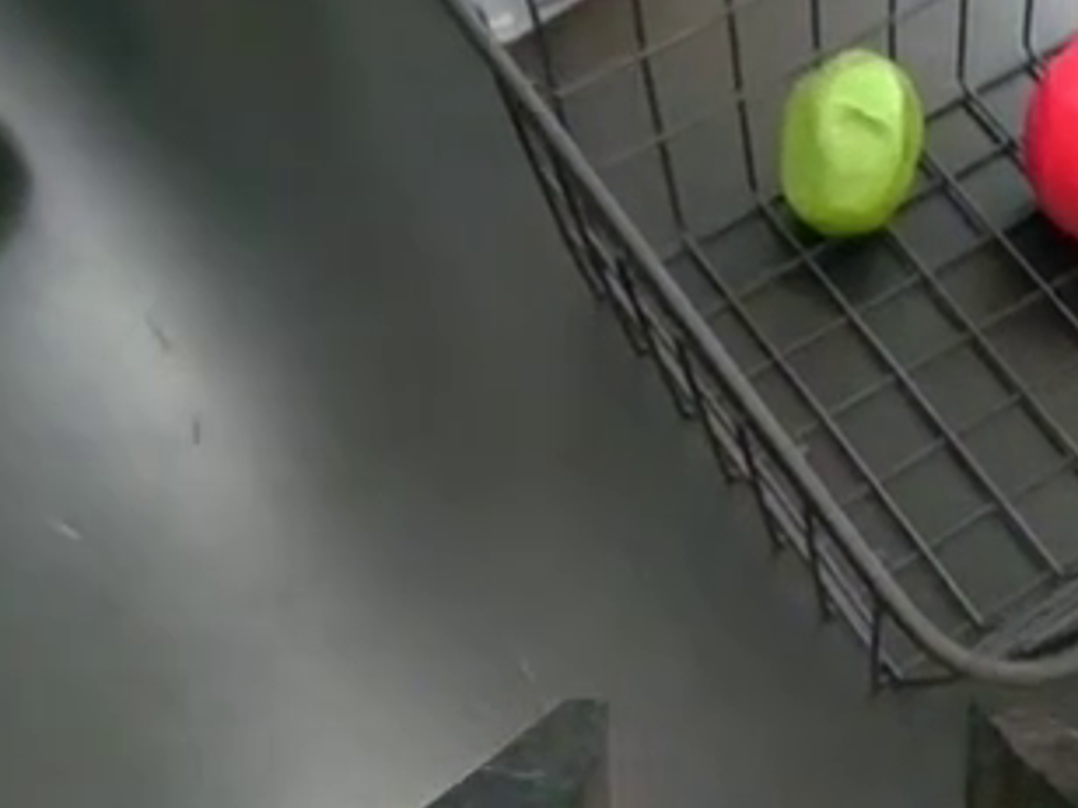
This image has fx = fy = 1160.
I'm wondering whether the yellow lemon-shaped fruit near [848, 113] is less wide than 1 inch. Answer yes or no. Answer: no
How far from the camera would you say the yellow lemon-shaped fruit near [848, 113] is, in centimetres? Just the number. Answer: 33
